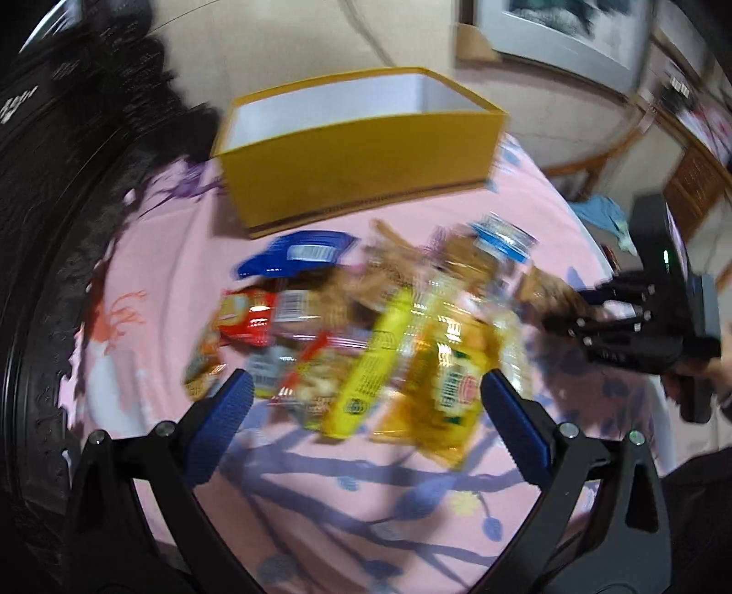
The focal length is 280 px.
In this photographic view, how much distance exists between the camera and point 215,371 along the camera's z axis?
0.215 meters

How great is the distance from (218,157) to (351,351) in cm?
21.5

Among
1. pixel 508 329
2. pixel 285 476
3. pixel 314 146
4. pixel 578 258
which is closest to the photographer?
pixel 285 476

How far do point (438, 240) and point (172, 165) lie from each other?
0.557 m

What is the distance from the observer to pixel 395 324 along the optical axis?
0.680 feet

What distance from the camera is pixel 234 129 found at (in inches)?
11.90

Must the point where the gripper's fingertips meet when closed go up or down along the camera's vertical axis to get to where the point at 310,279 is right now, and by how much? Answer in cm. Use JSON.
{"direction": "up", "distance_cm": 4.5}

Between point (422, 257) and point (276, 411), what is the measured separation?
19.8 cm

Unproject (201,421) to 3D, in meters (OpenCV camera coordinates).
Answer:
(-0.051, 0.041, 0.070)

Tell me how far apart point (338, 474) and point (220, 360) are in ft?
0.452

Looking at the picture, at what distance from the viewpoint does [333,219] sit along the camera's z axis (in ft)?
1.079

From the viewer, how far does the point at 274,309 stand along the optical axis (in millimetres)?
216

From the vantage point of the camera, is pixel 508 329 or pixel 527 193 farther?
pixel 527 193

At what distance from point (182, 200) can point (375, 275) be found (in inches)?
14.98

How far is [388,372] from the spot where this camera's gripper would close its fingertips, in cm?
7.6

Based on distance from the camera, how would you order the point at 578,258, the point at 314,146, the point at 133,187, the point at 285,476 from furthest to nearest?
the point at 133,187 > the point at 578,258 > the point at 314,146 > the point at 285,476

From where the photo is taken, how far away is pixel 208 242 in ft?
1.067

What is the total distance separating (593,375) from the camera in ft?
0.669

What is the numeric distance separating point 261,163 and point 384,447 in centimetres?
27.6

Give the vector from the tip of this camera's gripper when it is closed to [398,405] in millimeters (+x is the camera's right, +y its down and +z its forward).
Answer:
(27, 56, 80)

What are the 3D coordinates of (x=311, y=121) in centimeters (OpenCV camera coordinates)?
(-9.2, -29.1, 41.5)

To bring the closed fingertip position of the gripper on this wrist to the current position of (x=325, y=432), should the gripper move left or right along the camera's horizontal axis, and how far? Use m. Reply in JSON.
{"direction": "left", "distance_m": 0.027}

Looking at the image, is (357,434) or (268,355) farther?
(268,355)

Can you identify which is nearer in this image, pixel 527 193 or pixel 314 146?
pixel 314 146

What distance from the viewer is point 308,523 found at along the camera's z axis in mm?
162

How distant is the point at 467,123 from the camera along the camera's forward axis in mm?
253

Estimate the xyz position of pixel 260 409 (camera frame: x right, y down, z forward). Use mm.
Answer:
(-91, 102, 216)
